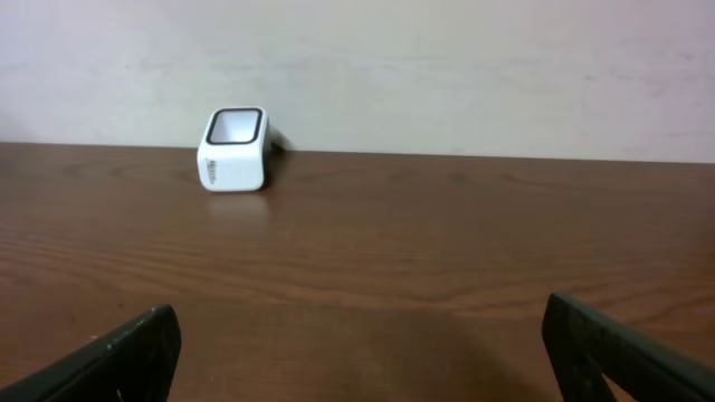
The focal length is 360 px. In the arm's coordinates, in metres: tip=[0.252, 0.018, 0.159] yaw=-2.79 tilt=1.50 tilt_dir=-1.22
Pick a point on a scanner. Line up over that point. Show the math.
Scanner: at (234, 150)
Spot straight below the gripper: below the image
Error right in the image: about -0.161 m
Error up in the image: about 0.375 m
Image right, in the arm's axes = (cos(yaw), sin(yaw)) = (cos(-2.79), sin(-2.79)) = (-0.939, -0.344)
Image up, in the arm's axes = (-sin(yaw), cos(yaw)) = (0.344, -0.939)
Move = error right * image right + error up * image up = -0.161 * (-0.939, -0.344) + 0.375 * (0.344, -0.939) = (0.280, -0.297) m
Target = tip + move = (0.252, 0.018) + (0.280, -0.297) = (0.532, -0.279) m
Distance to move = sqrt(0.280^2 + (-0.297)^2) = 0.408 m
Lined up already (within 0.02 m)? 0.408 >= 0.02, so no
